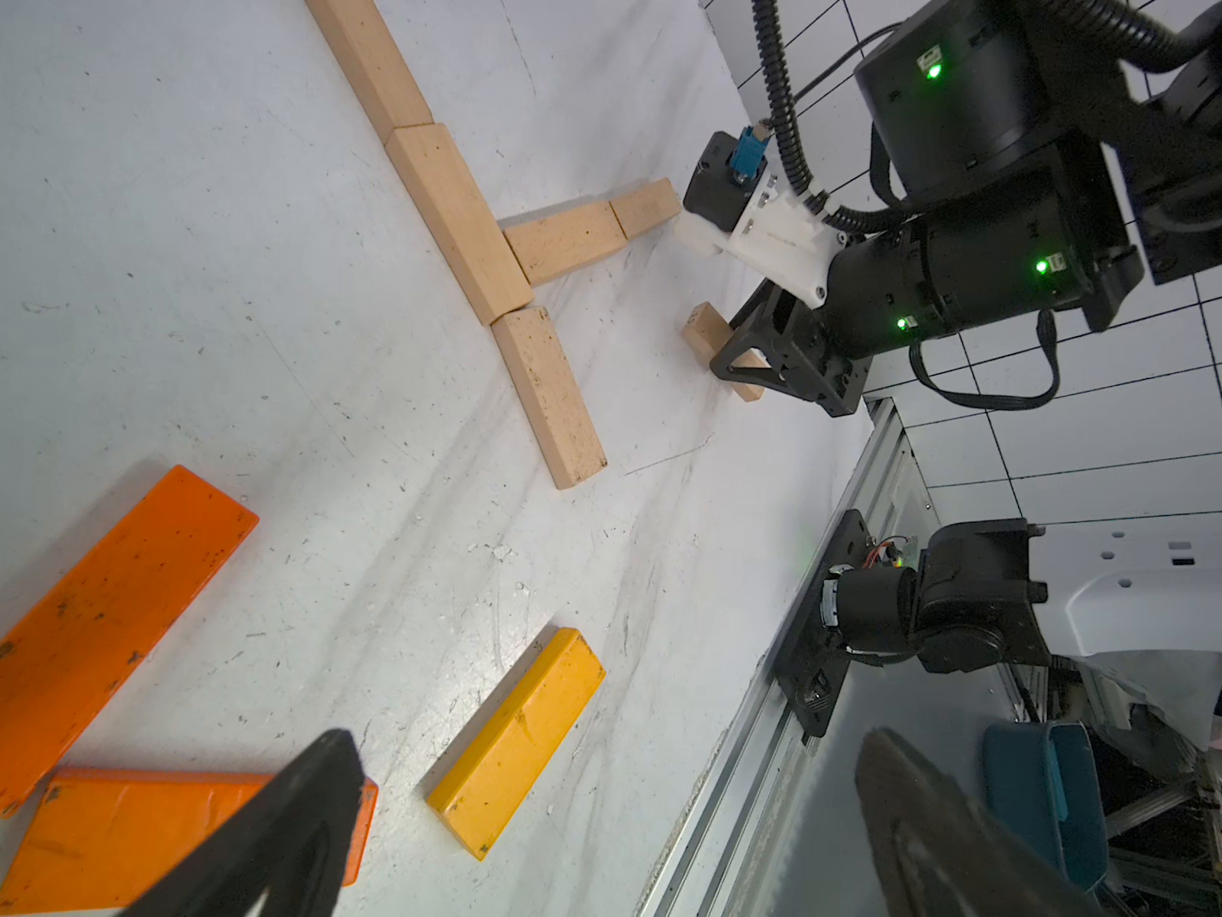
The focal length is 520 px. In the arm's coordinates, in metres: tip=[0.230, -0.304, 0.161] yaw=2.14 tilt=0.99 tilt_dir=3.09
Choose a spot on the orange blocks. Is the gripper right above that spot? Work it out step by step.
Orange blocks: pixel (67, 635)
Going straight down, the gripper lands at: (352, 685)
Offset right in the image ≈ -0.080 m
Offset up in the image ≈ 0.019 m
Image right, in the arm's axes = (cos(yaw), sin(yaw)) = (cos(2.14), sin(2.14)) = (-0.539, 0.842)
Image up, in the arm's axes = (-sin(yaw), cos(yaw)) = (-0.842, -0.539)
Move = offset right × image right + offset up × image up = -0.080 × (-0.539, 0.842) + 0.019 × (-0.842, -0.539) = (0.027, -0.078) m
Goal = tip + move = (0.230, -0.304) + (0.027, -0.078) = (0.257, -0.382) m
Length of the move = √(0.027² + (-0.078)²) = 0.083 m
Lined up (within 0.02 m)? 0.083 ≥ 0.02, so no
